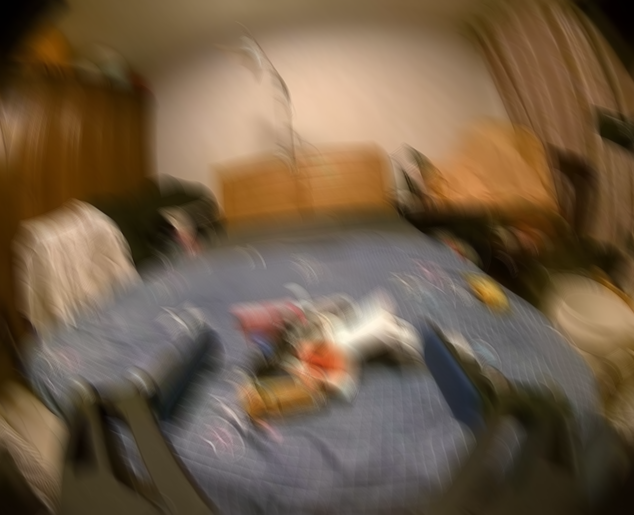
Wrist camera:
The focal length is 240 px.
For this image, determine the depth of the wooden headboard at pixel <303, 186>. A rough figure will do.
1.93m
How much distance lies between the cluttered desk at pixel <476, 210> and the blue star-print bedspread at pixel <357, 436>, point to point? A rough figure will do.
1.41m
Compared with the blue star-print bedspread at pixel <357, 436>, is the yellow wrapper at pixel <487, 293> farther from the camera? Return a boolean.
True
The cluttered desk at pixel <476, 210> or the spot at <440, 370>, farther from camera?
The cluttered desk at pixel <476, 210>
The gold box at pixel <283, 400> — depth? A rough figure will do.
0.26m
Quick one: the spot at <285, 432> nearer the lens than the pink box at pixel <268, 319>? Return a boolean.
True
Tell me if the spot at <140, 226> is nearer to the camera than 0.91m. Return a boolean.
False
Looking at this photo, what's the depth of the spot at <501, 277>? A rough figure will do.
1.16m
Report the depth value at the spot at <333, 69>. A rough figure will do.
1.65m
